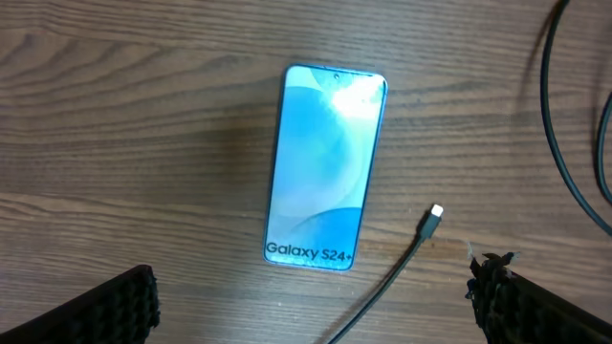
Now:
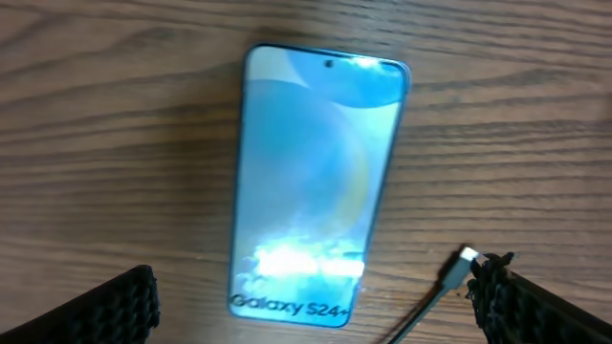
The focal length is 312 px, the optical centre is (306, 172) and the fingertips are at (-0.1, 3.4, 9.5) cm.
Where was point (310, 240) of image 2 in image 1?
[323, 202]
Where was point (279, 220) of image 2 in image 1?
[303, 187]
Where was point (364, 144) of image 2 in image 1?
[360, 130]
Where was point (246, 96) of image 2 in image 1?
[284, 96]
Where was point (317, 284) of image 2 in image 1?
[329, 234]
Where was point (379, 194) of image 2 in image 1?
[370, 166]
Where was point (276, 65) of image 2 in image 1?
[304, 77]
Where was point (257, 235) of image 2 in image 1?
[286, 198]
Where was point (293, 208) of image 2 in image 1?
[312, 177]
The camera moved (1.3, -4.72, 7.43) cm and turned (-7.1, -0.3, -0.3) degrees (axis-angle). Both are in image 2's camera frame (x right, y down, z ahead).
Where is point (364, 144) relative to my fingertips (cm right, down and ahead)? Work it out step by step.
Same point in image 1: (360, 130)
Lens distortion: small
Without the rotation = (360, 130) rotated by (7.1, 0.3, 0.3) degrees = (363, 90)
Shift in y = 90 - 144 = -54 px
Pixels from centre = 90 - 172 = -82 px
Depth = (focal length * move down - pixels from centre * move ahead) / shift = (312 * (-4.72) - (-82) * 7.43) / (-54) = (-1472.64 - (-609.26)) / (-54) = -863.38 / (-54) = 16.0 cm
Right of the camera = (x - centre x) * depth / focal length = (364 - 306) * 16.0 / 312 = 3.0 cm
Down from the camera = (y - centre y) * depth / focal length = (144 - 172) * 16.0 / 312 = -1.4 cm
From the fingertips = (right, down, depth) - fingertips = (3.0, -1.4, 16.0) - (-0.1, 3.4, 9.5) = (3.1, -4.8, 6.5) cm
If I closed now, would that point be between the fingertips? no
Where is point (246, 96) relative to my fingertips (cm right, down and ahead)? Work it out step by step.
Same point in image 1: (284, 96)
Lens distortion: small
Without the rotation = (284, 96) rotated by (7.1, 0.3, 0.3) degrees = (285, 53)
Shift in y = 53 - 96 = -43 px
Pixels from centre = 53 - 172 = -119 px
Depth = (focal length * move down - pixels from centre * move ahead) / shift = (312 * (-4.72) - (-119) * 7.43) / (-43) = (-1472.64 - (-884.17)) / (-43) = -588.47 / (-43) = 13.7 cm
Right of the camera = (x - centre x) * depth / focal length = (246 - 306) * 13.7 / 312 = -2.6 cm
Down from the camera = (y - centre y) * depth / focal length = (96 - 172) * 13.7 / 312 = -3.3 cm
From the fingertips = (right, down, depth) - fingertips = (-2.6, -3.3, 13.7) - (-0.1, 3.4, 9.5) = (-2.5, -6.7, 4.2) cm
If I closed now, would that point be between the fingertips? no
